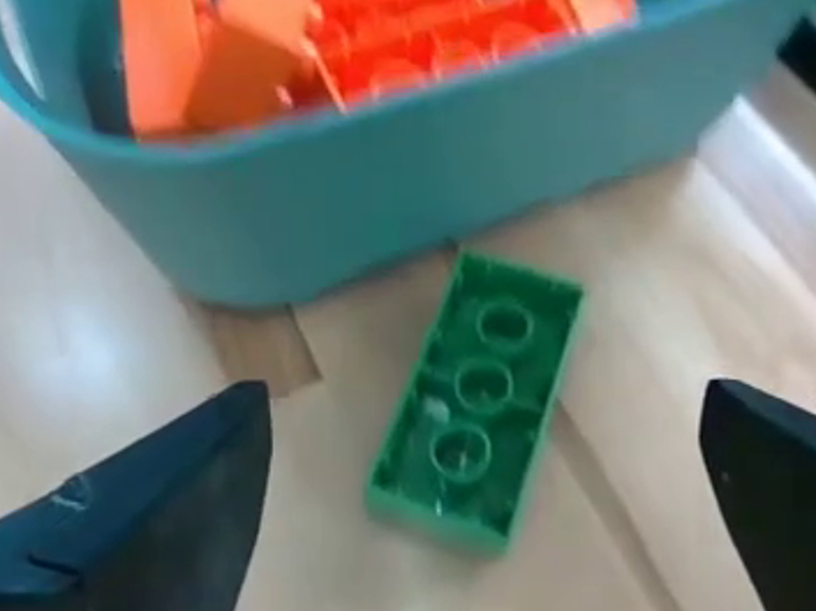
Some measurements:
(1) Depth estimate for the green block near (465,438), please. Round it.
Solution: Approx. 16 cm.
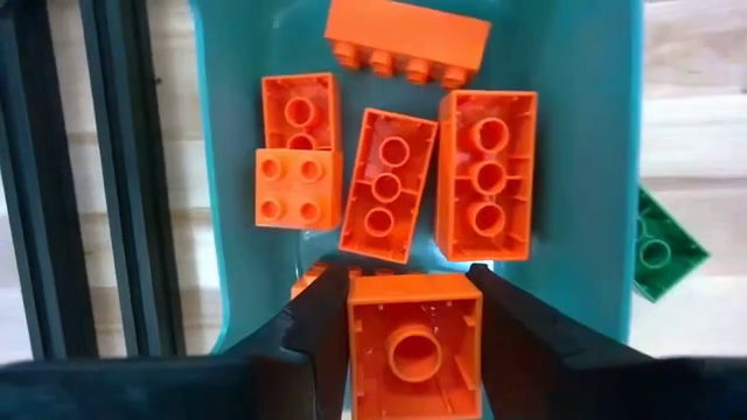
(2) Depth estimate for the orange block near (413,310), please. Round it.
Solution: Approx. 9 cm.
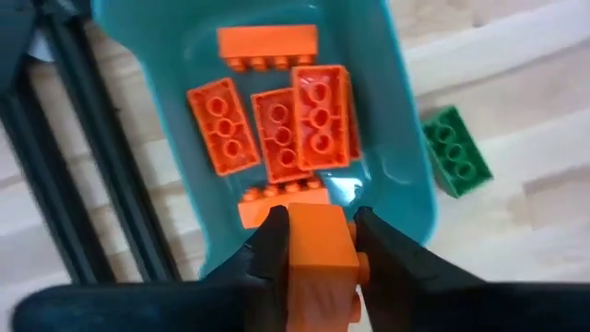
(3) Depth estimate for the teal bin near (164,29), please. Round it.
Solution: Approx. 20 cm.
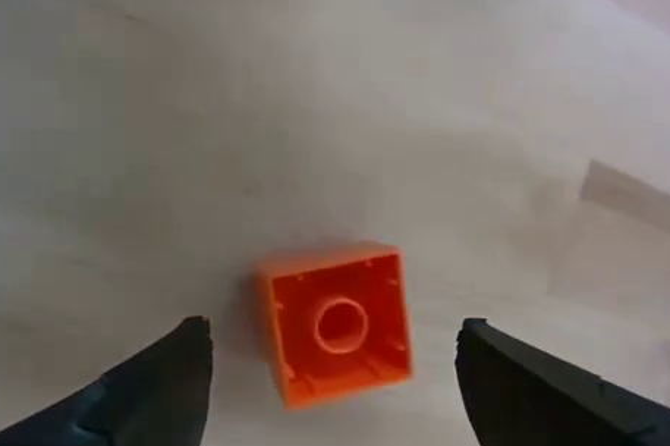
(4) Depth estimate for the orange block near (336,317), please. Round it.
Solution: Approx. 11 cm.
